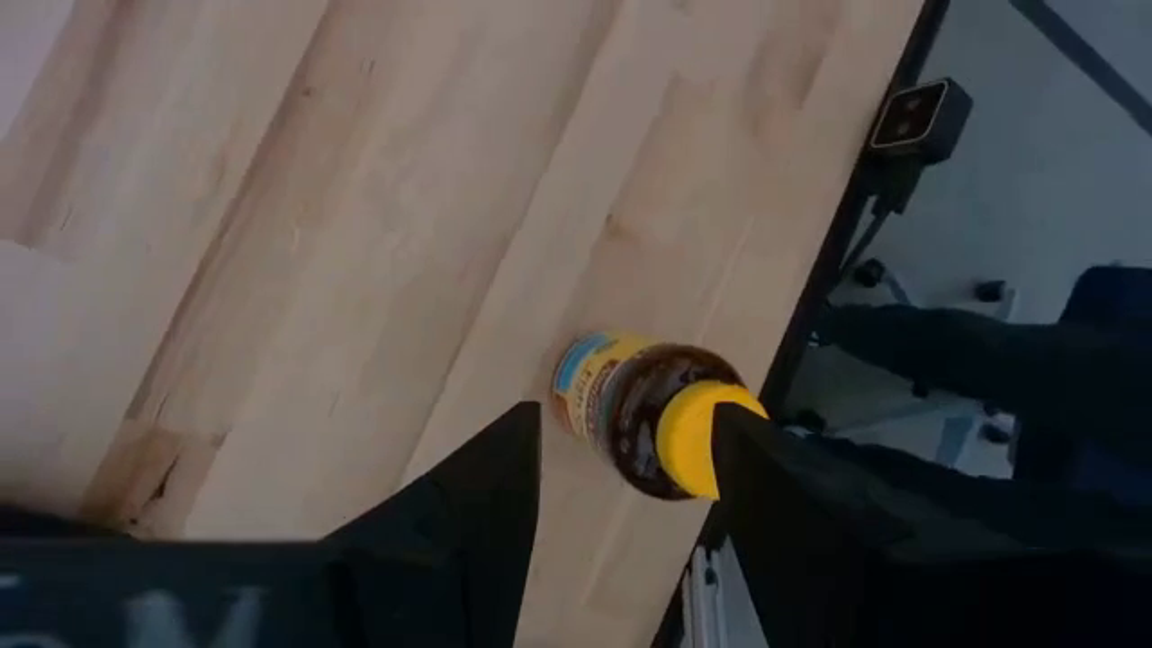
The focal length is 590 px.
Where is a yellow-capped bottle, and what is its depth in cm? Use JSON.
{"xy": [641, 387], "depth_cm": 26.0}
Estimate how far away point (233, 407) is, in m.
0.30
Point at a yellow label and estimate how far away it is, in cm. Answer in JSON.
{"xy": [602, 351], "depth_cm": 30.9}
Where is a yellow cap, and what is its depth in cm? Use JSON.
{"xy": [686, 420], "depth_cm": 23.3}
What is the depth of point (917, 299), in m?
1.50
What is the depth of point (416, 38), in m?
0.32
